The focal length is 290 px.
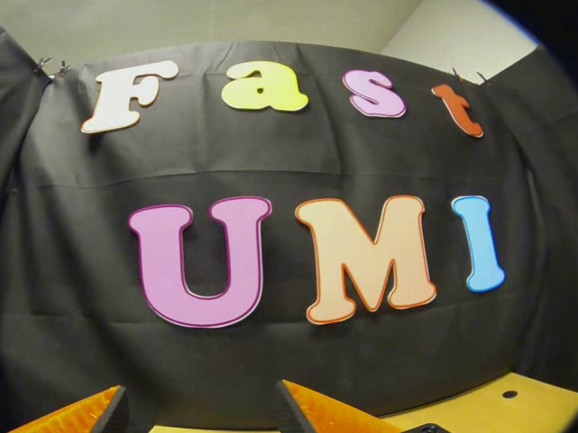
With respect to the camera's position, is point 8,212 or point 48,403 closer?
point 48,403

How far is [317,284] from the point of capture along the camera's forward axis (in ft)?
1.952

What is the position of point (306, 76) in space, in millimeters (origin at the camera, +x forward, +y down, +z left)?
(820, -498, -88)

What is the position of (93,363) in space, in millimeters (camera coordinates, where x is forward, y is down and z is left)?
(474, 389, 440)

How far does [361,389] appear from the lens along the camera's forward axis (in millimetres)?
535

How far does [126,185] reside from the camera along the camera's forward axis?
60.9cm

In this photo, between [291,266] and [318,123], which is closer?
[291,266]

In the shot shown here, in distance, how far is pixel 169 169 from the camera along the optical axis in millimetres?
639

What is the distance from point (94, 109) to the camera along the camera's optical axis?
2.133 feet

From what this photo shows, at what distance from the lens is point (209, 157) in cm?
66.1

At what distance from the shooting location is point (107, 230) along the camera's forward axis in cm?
57.1

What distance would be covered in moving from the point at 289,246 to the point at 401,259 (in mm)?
264

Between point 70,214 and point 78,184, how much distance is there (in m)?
0.097

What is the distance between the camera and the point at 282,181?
0.659 m

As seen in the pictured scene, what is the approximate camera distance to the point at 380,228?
25.25 inches

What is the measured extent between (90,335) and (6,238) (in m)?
0.375

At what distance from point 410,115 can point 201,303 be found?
2.708 feet

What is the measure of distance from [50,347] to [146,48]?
1.159 meters

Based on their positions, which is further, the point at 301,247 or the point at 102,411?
the point at 301,247

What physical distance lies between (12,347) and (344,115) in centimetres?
111.4

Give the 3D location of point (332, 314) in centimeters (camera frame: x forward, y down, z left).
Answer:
(57.8, 22.8, -10.1)
